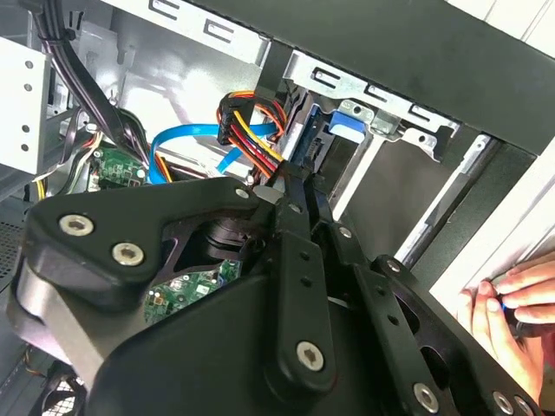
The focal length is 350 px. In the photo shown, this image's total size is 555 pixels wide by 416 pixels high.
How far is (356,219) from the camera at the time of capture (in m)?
0.32

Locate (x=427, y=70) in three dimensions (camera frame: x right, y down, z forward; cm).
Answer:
(6.2, -5.5, 13.9)

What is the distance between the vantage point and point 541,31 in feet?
0.95

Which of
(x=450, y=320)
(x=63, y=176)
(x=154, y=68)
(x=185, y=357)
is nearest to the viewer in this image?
(x=185, y=357)

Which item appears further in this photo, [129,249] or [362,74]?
[362,74]

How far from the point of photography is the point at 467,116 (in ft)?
0.48

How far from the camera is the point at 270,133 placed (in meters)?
0.23

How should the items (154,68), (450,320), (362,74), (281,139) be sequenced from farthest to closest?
(154,68) → (281,139) → (362,74) → (450,320)

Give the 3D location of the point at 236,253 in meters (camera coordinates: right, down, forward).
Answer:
(-0.013, 0.016, 0.115)

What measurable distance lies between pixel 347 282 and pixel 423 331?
2.7 cm

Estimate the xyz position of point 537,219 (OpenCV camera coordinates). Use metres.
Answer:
(0.290, 0.016, 0.377)

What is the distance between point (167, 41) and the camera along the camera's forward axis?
292 mm

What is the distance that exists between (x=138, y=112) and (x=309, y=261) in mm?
285

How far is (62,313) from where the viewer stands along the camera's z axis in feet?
0.22

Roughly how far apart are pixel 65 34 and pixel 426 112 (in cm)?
17.9

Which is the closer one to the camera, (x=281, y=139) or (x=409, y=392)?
(x=409, y=392)

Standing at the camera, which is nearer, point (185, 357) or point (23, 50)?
point (185, 357)

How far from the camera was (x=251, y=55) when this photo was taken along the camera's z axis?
0.462 feet

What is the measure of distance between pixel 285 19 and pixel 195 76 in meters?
0.20

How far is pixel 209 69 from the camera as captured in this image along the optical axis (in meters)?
0.30

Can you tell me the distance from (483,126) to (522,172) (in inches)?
1.29

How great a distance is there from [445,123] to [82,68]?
0.19 m

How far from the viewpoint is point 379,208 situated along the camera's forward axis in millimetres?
276
